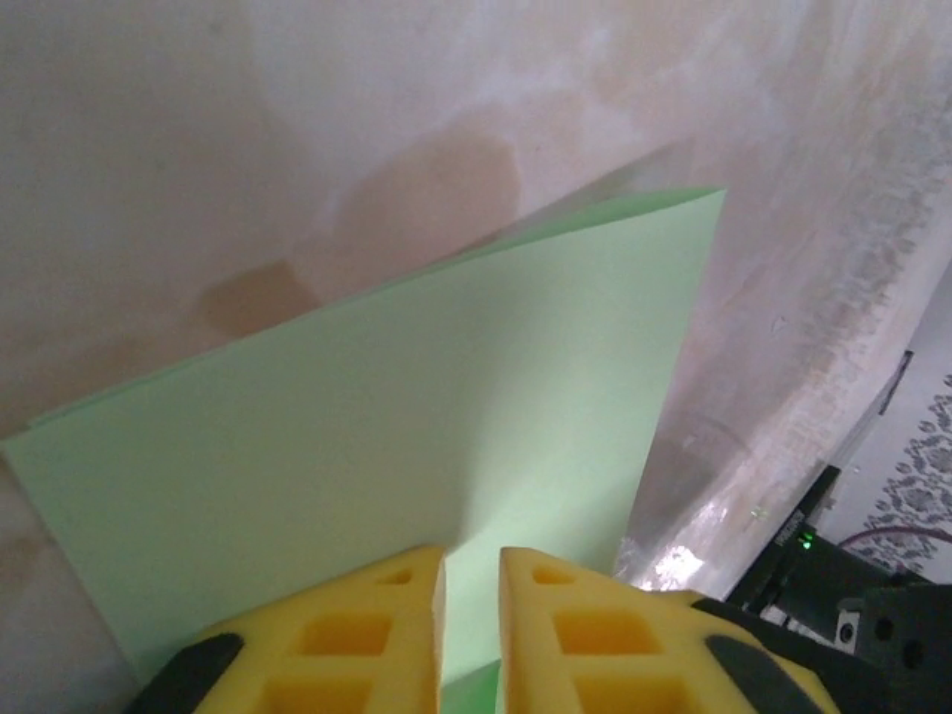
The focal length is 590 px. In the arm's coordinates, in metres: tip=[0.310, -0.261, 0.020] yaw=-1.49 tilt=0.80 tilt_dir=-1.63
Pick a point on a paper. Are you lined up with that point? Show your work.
Paper: at (467, 408)
Where the gripper would land if lowered vertically: (452, 560)
Error right in the picture ≈ 0.002 m
Error up in the picture ≈ 0.030 m
Picture right, in the arm's axes = (cos(yaw), sin(yaw)) = (cos(-1.49), sin(-1.49)) = (0.081, -0.997)
Picture up, in the arm's axes = (-sin(yaw), cos(yaw)) = (0.997, 0.081)
Move = error right · picture right + error up · picture up = 0.002 · (0.081, -0.997) + 0.030 · (0.997, 0.081) = (0.030, 0.000) m
New position = tip + move = (0.310, -0.261) + (0.030, 0.000) = (0.340, -0.261) m
Distance to move = √(0.030² + 0.000²) = 0.030 m
Lined up (within 0.02 m)? 0.030 ≥ 0.02, so no
